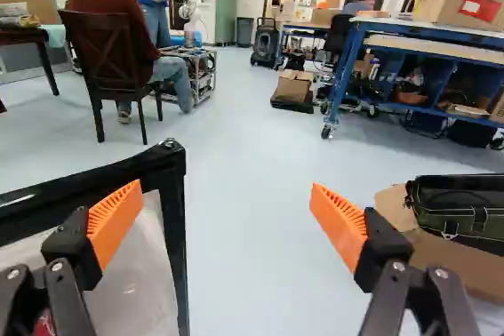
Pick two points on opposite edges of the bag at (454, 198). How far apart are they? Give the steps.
True span ~ 26.2 cm
Endpoints: (454, 174), (454, 240)
Apparent span = 240 - 174 = 66 px
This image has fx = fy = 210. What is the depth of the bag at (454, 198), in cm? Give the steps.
Distance from the camera = focal length * true span / apparent span = 210 * 26.2 / 66 = 83.4 cm
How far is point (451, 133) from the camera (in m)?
2.159
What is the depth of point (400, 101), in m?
1.851
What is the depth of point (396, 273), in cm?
9.9
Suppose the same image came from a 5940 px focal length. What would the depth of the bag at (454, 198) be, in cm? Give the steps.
Distance from the camera = focal length * true span / apparent span = 5940 * 26.2 / 66 = 2358.0 cm
